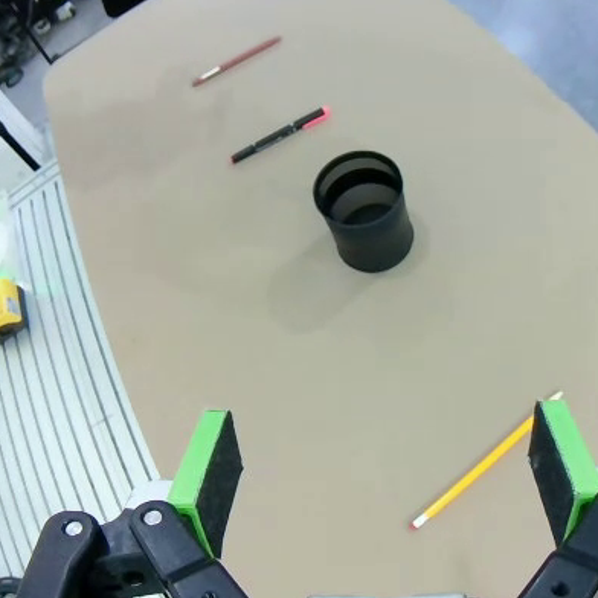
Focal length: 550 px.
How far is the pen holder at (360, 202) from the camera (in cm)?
55.0
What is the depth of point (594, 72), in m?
1.83
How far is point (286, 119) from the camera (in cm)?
67.4
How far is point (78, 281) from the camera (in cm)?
78.7
